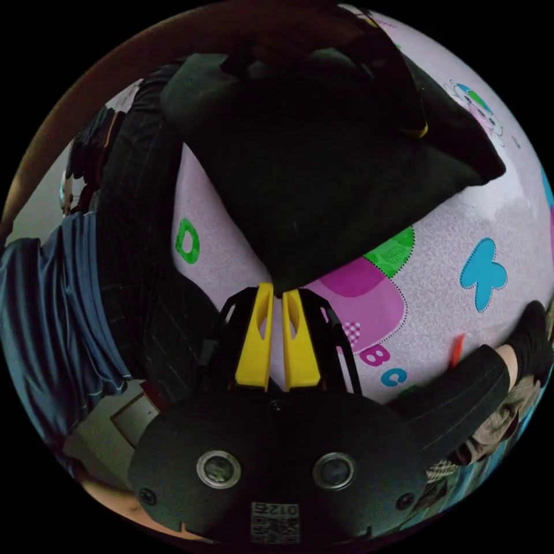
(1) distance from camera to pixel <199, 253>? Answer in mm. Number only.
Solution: 259
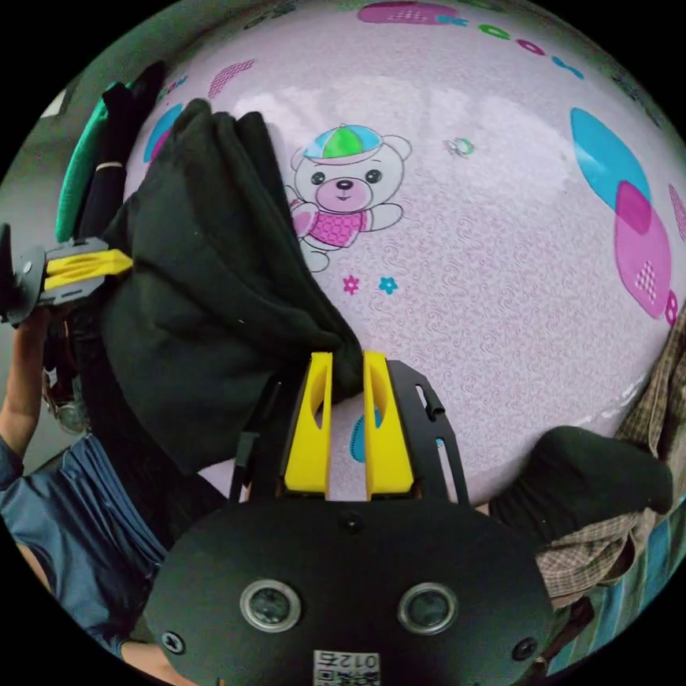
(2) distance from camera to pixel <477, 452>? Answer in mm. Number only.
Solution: 171
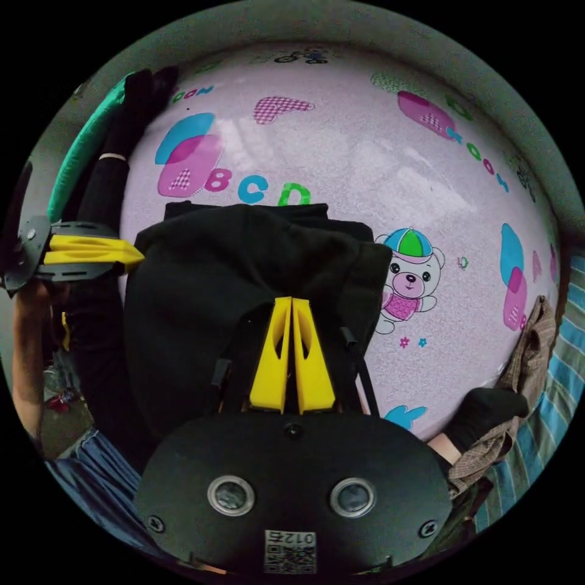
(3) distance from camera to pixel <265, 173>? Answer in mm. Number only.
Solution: 184
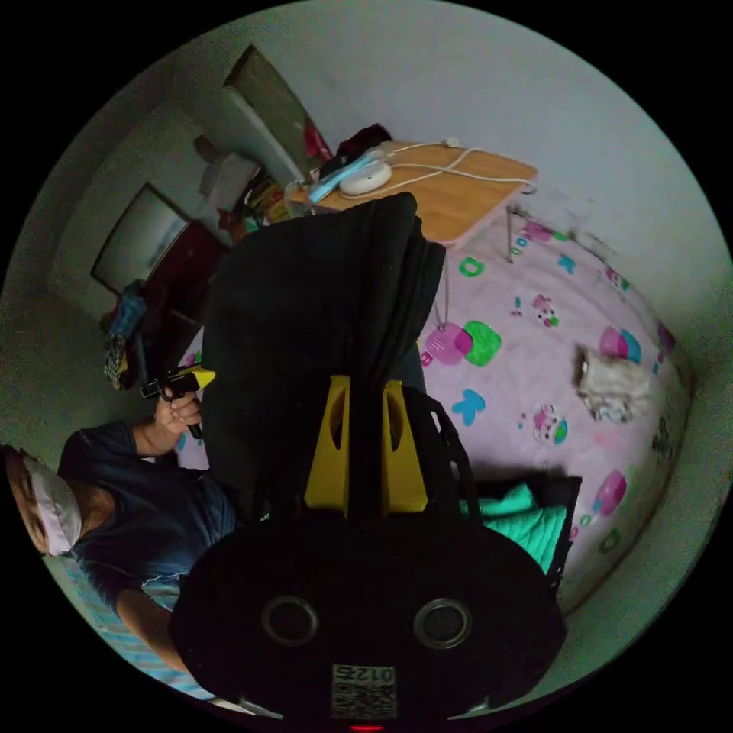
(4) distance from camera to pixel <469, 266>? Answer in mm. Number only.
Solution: 581
